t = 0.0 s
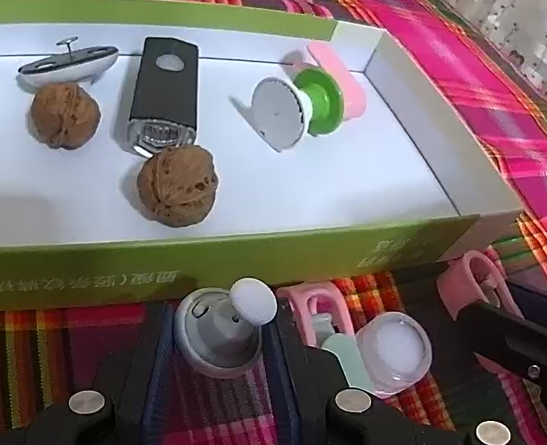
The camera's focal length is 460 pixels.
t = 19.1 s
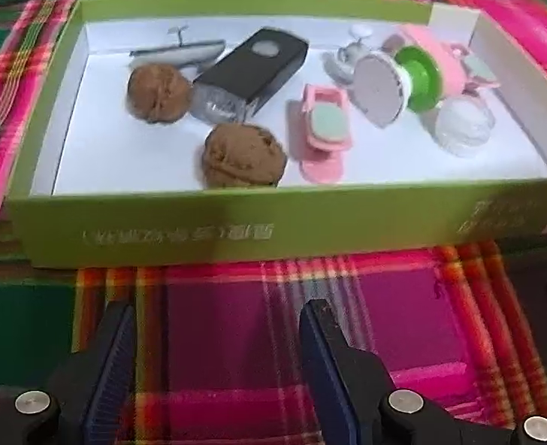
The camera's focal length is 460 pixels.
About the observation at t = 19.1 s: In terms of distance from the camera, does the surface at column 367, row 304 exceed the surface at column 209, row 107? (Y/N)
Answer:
N
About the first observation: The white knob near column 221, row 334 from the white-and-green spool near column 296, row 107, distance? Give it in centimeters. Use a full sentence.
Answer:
The 3D distance between the white knob near column 221, row 334 and the white-and-green spool near column 296, row 107 comes to 11.4 cm.
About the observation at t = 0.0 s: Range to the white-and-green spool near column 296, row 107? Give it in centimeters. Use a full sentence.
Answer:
The distance from the camera to the white-and-green spool near column 296, row 107 is 19.4 cm.
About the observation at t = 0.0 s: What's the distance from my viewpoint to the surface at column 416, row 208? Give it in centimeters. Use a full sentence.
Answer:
The camera is separated from the surface at column 416, row 208 by 22.4 cm.
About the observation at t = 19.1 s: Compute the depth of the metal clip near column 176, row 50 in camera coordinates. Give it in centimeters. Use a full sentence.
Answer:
From the look of it, the metal clip near column 176, row 50 is 19.6 cm from the camera.
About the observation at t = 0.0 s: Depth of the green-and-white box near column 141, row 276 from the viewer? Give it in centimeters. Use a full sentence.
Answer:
From where the picture was taken, the green-and-white box near column 141, row 276 is about 13.2 cm away.
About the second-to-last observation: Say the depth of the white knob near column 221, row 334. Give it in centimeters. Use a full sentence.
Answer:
Seen from the camera, the white knob near column 221, row 334 lies at a depth of 11.3 cm.
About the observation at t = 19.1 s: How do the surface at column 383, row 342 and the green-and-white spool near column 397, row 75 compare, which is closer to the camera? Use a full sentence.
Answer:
The surface at column 383, row 342 and the green-and-white spool near column 397, row 75 differ in depth, and the closer of them is the surface at column 383, row 342.
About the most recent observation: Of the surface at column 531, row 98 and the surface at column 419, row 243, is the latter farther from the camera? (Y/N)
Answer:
N
